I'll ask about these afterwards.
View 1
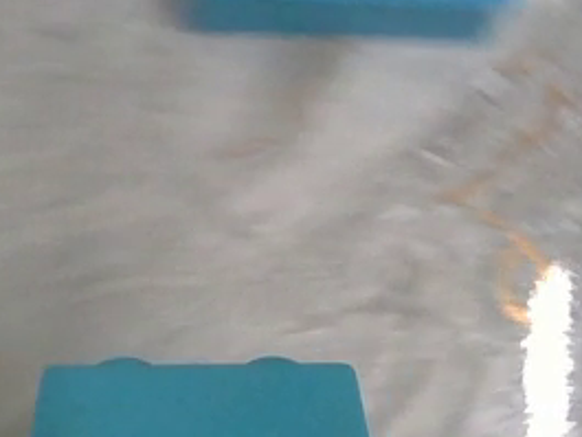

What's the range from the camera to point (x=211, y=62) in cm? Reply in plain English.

18.2 centimetres, roughly.

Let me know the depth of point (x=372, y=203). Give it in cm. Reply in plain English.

Roughly 17.8 centimetres.

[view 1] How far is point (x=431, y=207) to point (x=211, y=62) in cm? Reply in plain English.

~5.4 centimetres

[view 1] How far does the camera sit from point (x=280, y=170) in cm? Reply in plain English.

About 17.8 centimetres from the camera.

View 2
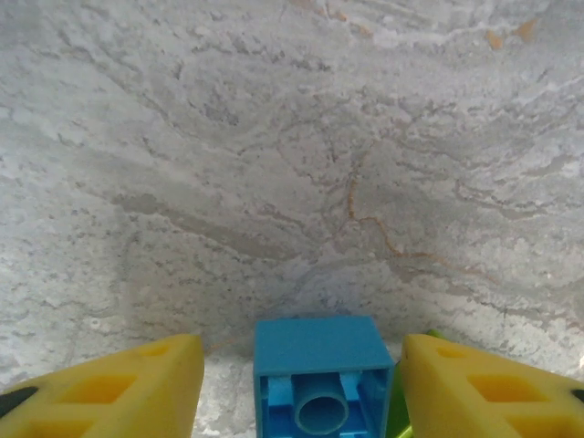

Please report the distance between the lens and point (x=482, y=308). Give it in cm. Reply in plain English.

It's roughly 10.6 centimetres from the lens.

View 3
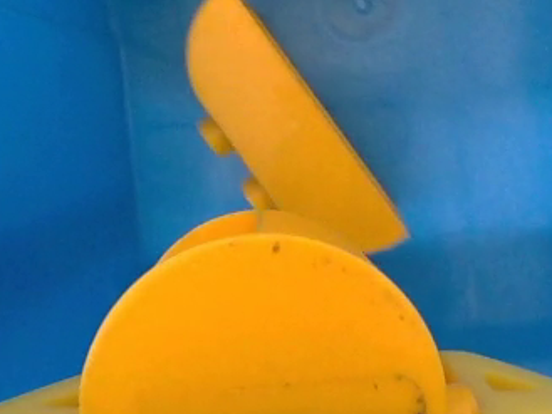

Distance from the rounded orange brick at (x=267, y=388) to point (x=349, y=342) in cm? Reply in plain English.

It's about 0.9 centimetres.

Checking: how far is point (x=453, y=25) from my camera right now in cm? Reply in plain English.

Approximately 15.6 centimetres.

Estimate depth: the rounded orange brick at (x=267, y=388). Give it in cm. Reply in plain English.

The depth is 6.6 centimetres.

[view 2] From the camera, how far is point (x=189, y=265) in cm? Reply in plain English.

Roughly 9.3 centimetres.

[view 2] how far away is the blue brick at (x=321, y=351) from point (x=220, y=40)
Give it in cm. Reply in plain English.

approx 7.2 centimetres

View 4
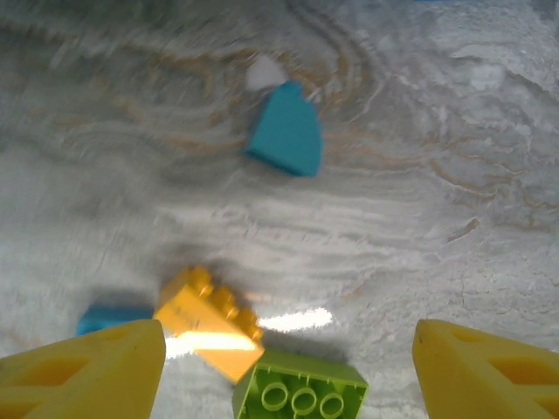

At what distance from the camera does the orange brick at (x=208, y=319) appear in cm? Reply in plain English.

Looks like 14.4 centimetres.

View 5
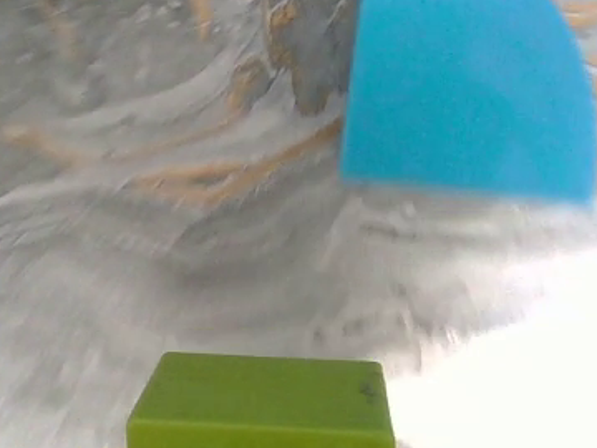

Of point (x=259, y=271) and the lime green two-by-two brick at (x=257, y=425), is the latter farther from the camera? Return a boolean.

False

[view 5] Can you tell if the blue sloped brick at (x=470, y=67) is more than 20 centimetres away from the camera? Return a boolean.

False

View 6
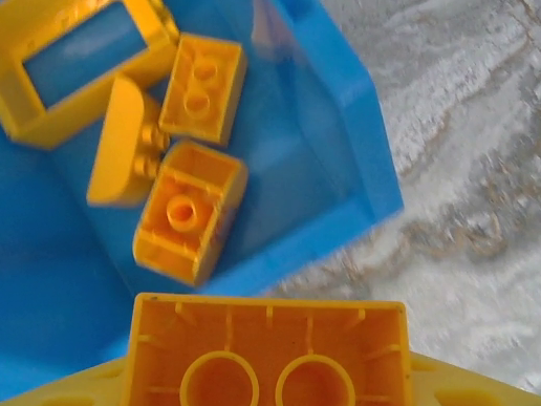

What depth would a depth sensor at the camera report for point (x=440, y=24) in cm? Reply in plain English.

About 21.7 centimetres from the camera.

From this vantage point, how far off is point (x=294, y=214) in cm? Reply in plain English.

Point (x=294, y=214) sits about 21.6 centimetres away.

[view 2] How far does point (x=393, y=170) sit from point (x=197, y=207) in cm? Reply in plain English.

About 5.0 centimetres.

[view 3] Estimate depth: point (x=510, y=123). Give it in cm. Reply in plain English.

Estimated at 15.8 centimetres.

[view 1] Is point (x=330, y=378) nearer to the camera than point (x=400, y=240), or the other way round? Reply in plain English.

The closer one is point (x=330, y=378).

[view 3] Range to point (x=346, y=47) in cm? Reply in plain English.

The depth is 16.1 centimetres.

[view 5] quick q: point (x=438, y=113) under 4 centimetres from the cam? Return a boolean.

False

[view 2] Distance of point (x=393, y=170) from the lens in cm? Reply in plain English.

The camera is 9.0 centimetres from point (x=393, y=170).

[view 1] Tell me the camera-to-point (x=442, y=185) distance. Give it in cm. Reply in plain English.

Approximately 18.1 centimetres.

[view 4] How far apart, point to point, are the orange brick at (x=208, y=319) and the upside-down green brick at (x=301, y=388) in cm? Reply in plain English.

The distance is about 6.5 centimetres.

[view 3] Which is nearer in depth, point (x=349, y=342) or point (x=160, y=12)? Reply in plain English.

I'd say point (x=349, y=342).

